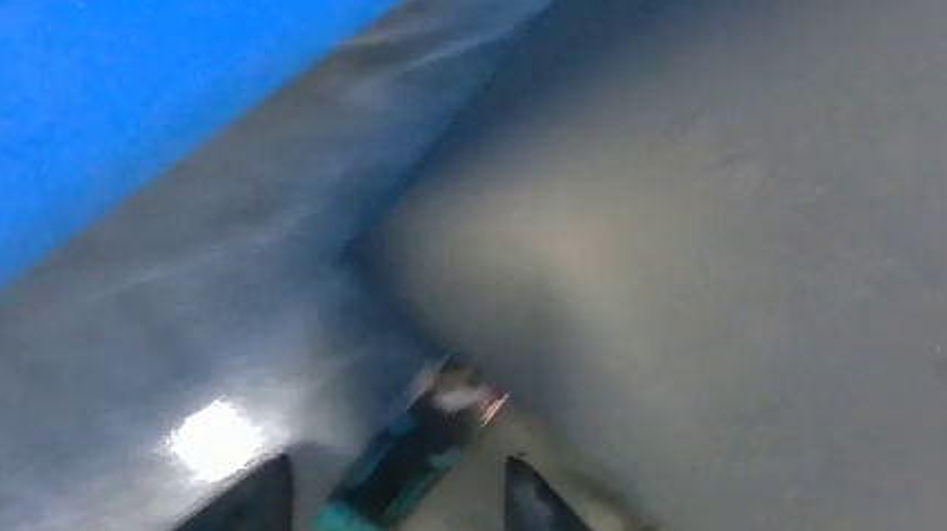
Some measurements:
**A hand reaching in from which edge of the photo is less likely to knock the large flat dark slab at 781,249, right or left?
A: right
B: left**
B

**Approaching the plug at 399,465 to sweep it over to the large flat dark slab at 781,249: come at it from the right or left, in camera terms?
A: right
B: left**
B

